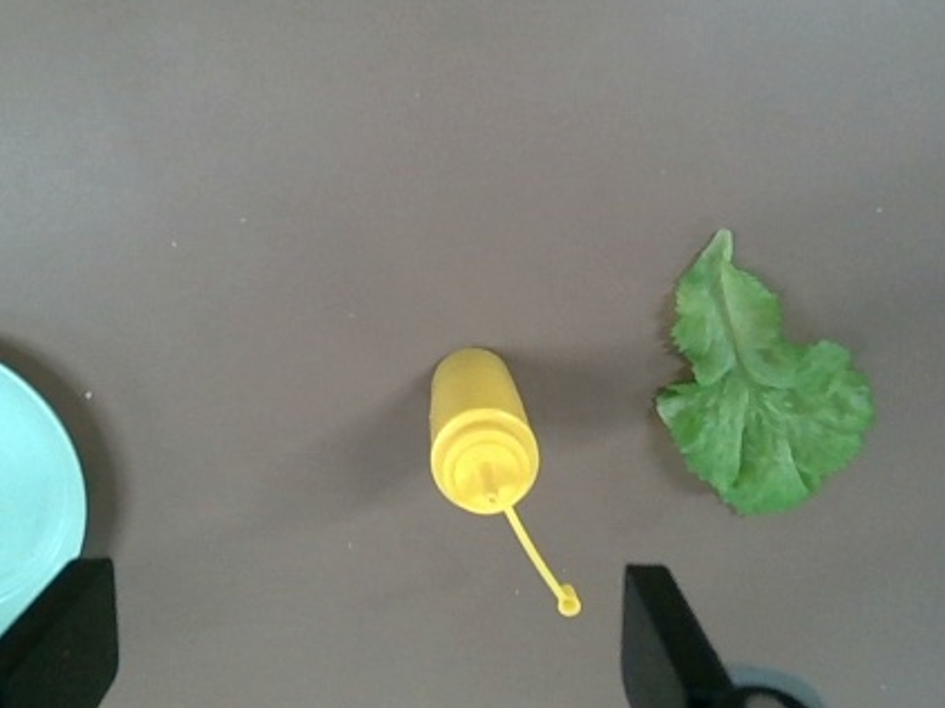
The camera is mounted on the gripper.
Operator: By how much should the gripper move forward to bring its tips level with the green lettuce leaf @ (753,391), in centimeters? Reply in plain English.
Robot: The fingertips would draw level with the green lettuce leaf @ (753,391) after a forward move of 34.1 cm.
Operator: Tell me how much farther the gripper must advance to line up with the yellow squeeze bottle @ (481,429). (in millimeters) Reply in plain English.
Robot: Along where the gripper points, the separation between its tips and the yellow squeeze bottle @ (481,429) is 206 mm.
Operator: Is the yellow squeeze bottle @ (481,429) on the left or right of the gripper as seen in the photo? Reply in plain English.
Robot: Relative to my fingers, the yellow squeeze bottle @ (481,429) is on my right.
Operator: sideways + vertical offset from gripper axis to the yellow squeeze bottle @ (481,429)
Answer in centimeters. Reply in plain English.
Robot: To center the yellow squeeze bottle @ (481,429) on the tool axis, the gripper moves 3.3 cm to the right and 3.3 cm down.
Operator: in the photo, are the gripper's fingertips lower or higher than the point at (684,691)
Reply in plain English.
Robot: In the photo, the gripper's fingertips appear higher than the point at (684,691).
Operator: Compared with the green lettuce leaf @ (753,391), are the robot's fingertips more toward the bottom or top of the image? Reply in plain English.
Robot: The robot's fingertips are closer to the bottom edge than the green lettuce leaf @ (753,391).
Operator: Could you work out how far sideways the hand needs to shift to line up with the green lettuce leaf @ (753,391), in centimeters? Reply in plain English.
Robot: The lateral move that lines the hand up with the green lettuce leaf @ (753,391) is 20.3 cm to the right.
